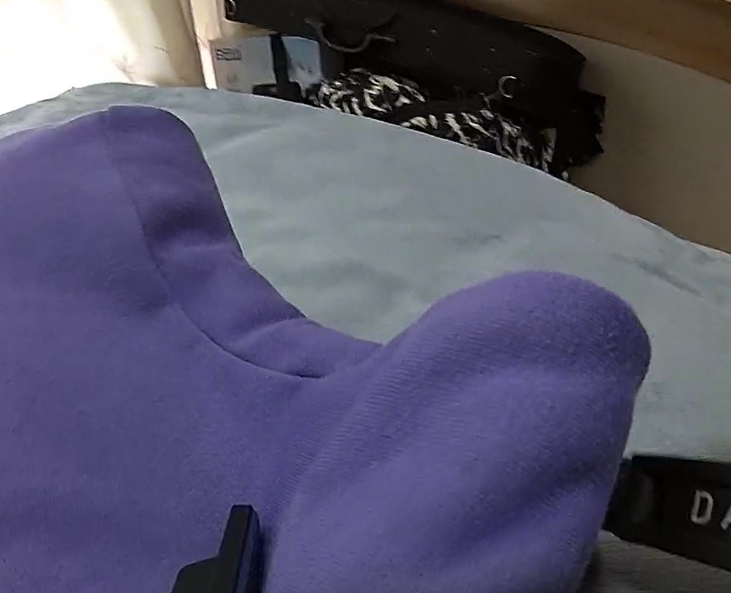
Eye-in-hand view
How much distance lies between the black case near <425, 37> and point <323, 317>, point to point? No need to be exact.
=> 73 cm.
Point <254, 79> vs point <645, 125>: how much deeper into the scene is the first? No need to be exact.
=> 24 cm.
Which of the grey-blue blanket near <467, 227> and the large purple hooded garment near <36, 418> is the camera farther from?
=> The grey-blue blanket.
